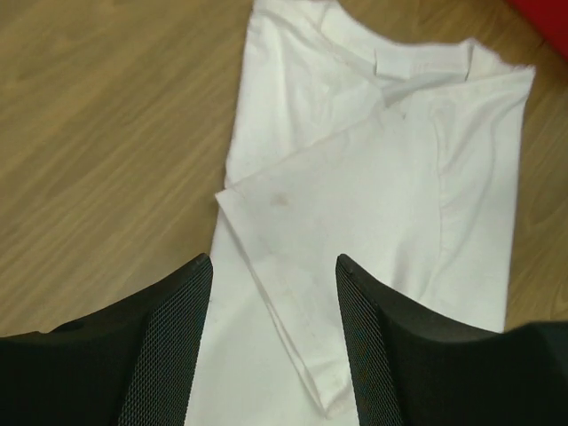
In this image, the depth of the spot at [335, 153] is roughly 10.8 inches.
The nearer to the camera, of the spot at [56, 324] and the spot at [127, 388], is the spot at [127, 388].
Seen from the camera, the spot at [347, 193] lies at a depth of 10.7 inches.
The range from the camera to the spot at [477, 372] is 1.7 inches.
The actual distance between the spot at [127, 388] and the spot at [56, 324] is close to 8.2 inches.
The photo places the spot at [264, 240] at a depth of 10.2 inches.
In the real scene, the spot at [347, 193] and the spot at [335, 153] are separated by 1.3 inches, point to point.
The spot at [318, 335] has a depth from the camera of 10.3 inches.
